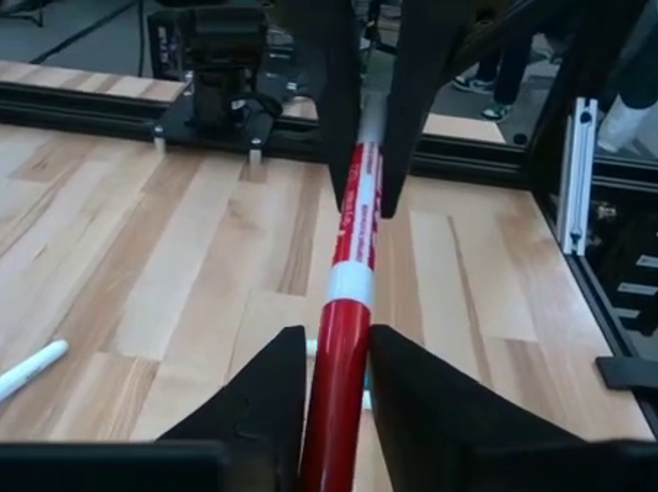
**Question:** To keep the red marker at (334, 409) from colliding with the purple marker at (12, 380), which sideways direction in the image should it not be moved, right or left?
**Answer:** left

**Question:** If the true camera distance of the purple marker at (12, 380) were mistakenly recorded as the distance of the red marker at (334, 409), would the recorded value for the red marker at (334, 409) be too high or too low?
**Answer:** too high

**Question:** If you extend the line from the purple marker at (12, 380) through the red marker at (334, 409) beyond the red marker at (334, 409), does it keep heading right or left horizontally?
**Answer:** right

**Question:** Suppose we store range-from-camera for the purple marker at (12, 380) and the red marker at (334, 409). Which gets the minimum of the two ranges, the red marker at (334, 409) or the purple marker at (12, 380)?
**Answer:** the red marker

